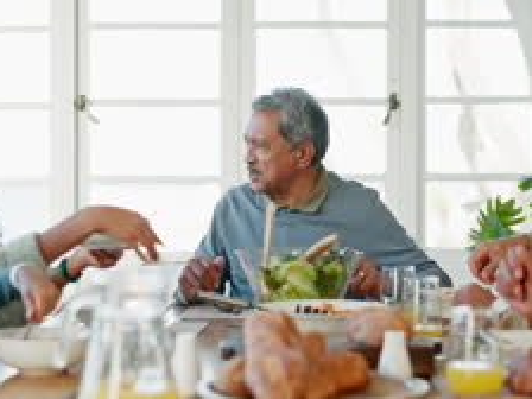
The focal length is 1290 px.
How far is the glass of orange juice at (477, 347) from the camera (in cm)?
184.8
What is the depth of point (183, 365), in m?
1.867
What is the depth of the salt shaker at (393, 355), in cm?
193.8
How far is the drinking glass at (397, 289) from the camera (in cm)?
268.8
